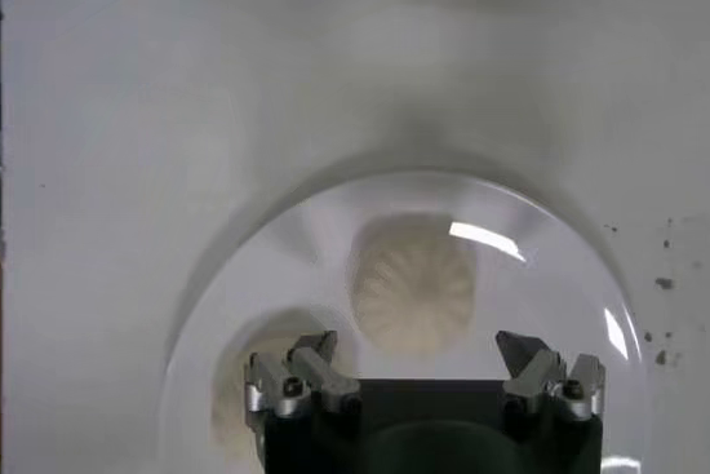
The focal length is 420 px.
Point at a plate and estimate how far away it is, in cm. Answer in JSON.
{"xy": [546, 289], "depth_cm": 29.7}
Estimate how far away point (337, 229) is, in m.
0.27
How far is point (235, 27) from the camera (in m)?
0.27
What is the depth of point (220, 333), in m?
0.26
